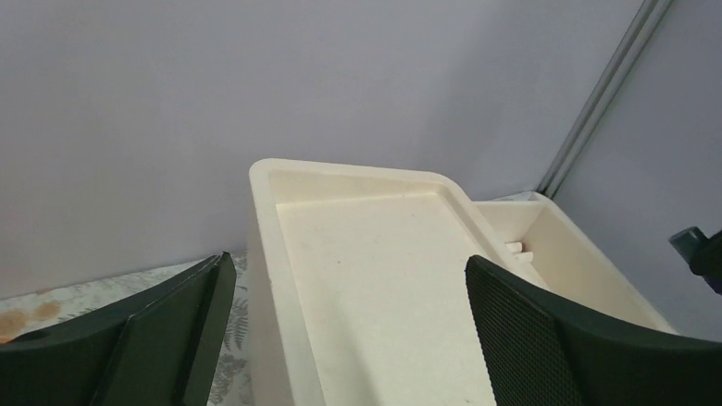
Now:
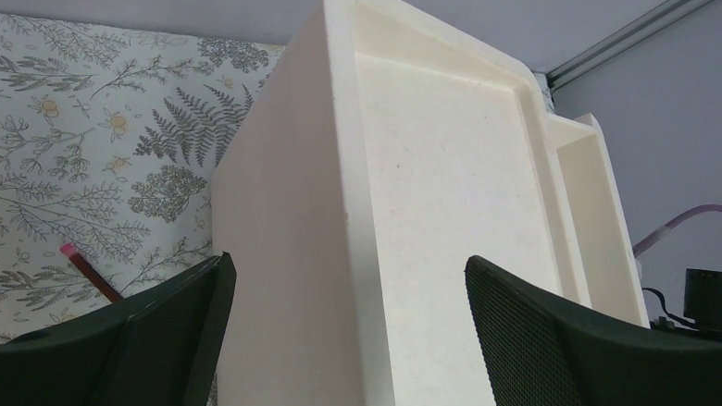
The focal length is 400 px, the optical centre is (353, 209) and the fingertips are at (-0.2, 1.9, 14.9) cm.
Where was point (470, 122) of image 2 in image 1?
[400, 221]
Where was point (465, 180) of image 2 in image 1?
[402, 260]
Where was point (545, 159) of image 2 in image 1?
[477, 228]
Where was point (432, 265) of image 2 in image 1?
[383, 324]
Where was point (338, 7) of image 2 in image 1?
[260, 175]
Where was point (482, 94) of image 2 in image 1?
[408, 201]
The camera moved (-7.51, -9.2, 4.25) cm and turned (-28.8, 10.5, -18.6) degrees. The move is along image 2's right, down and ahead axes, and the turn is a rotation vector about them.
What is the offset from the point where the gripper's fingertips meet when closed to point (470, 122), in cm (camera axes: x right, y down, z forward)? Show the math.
In image 1: (400, 221)
Lens distortion: small
With the camera's turn undone = (400, 221) rotated by (28.8, -10.5, 18.6) degrees = (356, 13)
Shift in x = 356 - 470 = -114 px
Pixels from centre = 356 - 353 = 3 px
Depth = (focal length × move right - pixels from centre × move ahead) / shift = (400 × (-7.51) - 3 × 4.25) / (-114) = (-3004 - 12.75) / (-114) = -3016.75 / (-114) = 26.5 cm
Right of the camera = (x - centre x) × depth / focal length = (470 - 353) × 26.5 / 400 = 7.8 cm
Down from the camera = (y - centre y) × depth / focal length = (122 - 209) × 26.5 / 400 = -5.8 cm
Offset = (right, down, depth) - fingertips = (7.8, -5.8, 26.5) - (-0.2, 1.9, 14.9) = (8.0, -7.7, 11.6) cm
Is that point where the fingertips would close? no
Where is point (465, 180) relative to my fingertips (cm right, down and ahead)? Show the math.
In image 1: (402, 260)
Lens distortion: small
With the camera's turn undone = (402, 260) rotated by (28.8, -10.5, 18.6) degrees = (343, 56)
Shift in y = 56 - 180 = -124 px
Pixels from centre = 56 - 209 = -153 px
Depth = (focal length × move down - pixels from centre × move ahead) / shift = (400 × (-9.2) - (-153) × 4.25) / (-124) = (-3680 - (-650.25)) / (-124) = -3029.75 / (-124) = 24.4 cm
Right of the camera = (x - centre x) × depth / focal length = (465 - 353) × 24.4 / 400 = 6.8 cm
Down from the camera = (y - centre y) × depth / focal length = (180 - 209) × 24.4 / 400 = -1.8 cm
Offset = (right, down, depth) - fingertips = (6.8, -1.8, 24.4) - (-0.2, 1.9, 14.9) = (7.0, -3.7, 9.5) cm
Is that point where the fingertips would close? no
